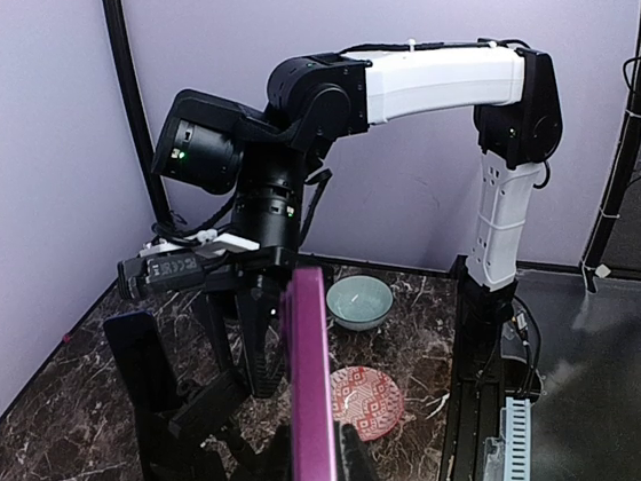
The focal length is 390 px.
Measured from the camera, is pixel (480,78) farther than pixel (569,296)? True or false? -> False
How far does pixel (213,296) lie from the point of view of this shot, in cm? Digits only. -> 28.0
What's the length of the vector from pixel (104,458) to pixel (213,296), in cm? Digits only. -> 41.9
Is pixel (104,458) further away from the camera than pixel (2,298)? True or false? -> False
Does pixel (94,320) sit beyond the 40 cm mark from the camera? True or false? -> True
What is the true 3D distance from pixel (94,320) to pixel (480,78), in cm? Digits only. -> 78.5
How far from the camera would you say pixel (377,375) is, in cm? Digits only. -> 52.7
